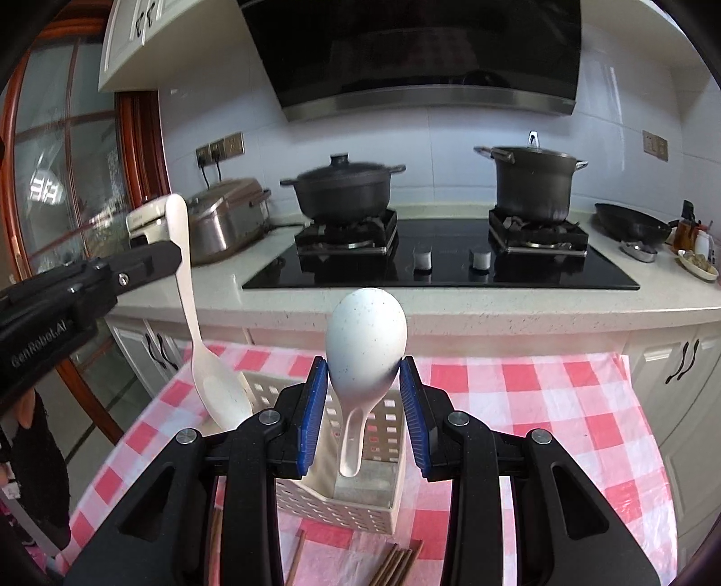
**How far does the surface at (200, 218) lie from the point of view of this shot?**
63.7 cm.

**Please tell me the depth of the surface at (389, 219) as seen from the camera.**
63.5 cm.

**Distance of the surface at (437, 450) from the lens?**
6.9 cm.

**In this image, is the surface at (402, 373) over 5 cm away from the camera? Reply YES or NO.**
YES.

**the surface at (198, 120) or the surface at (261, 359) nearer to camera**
The surface at (261, 359).

